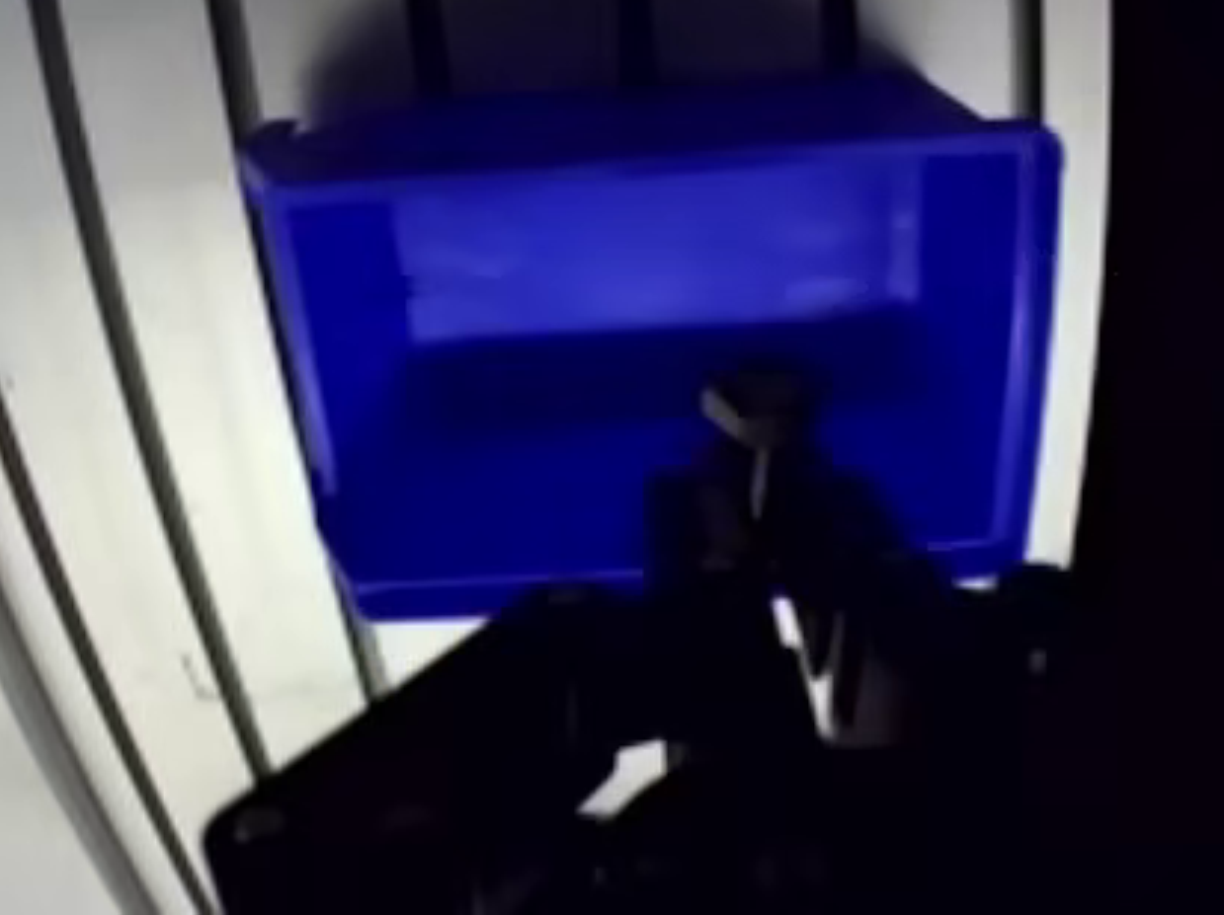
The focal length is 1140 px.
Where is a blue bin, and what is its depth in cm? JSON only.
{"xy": [549, 253], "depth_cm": 28.9}
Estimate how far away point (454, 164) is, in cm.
21.8
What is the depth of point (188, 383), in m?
0.309
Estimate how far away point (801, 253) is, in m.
0.287
